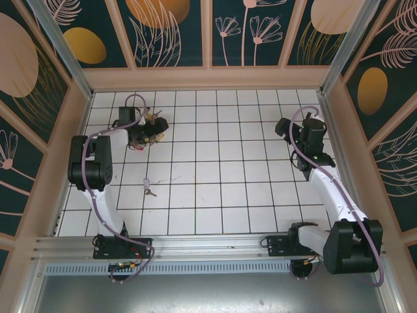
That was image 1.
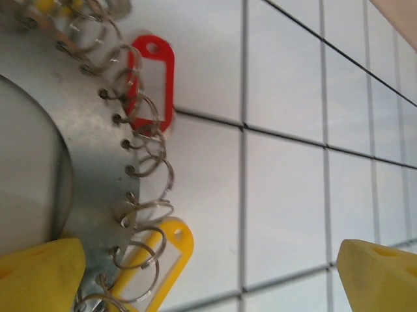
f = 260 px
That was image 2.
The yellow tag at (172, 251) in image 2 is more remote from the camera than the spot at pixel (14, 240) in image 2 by 3.6 cm.
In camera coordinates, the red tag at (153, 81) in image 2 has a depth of 12.7 cm.
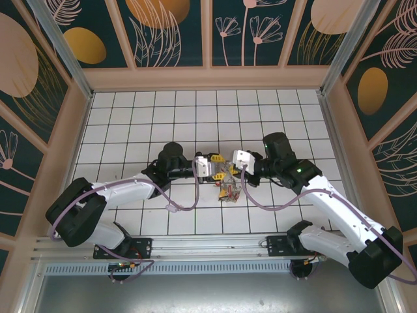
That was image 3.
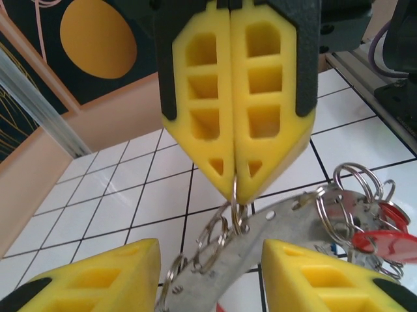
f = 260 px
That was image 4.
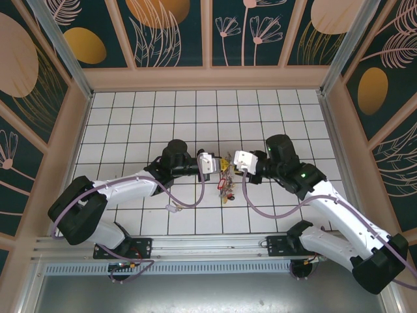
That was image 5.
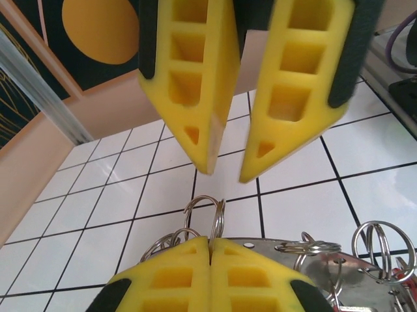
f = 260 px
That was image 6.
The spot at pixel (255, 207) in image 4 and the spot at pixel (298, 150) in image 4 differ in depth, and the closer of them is the spot at pixel (298, 150) in image 4.
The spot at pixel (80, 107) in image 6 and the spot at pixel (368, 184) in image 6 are 71.5 cm apart.
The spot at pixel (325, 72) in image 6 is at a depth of 6.8 cm.
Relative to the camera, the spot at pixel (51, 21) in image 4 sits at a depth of 57.9 cm.
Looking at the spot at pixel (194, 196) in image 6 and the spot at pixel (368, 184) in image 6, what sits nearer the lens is the spot at pixel (368, 184) in image 6.
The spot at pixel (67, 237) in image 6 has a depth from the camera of 43.4 cm.
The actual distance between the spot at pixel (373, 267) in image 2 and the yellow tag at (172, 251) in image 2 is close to 8.4 cm.
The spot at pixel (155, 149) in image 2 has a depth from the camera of 12.5 cm.
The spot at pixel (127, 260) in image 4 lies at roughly 7.5 cm from the camera.
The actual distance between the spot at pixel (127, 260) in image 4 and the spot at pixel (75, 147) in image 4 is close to 79.6 cm.
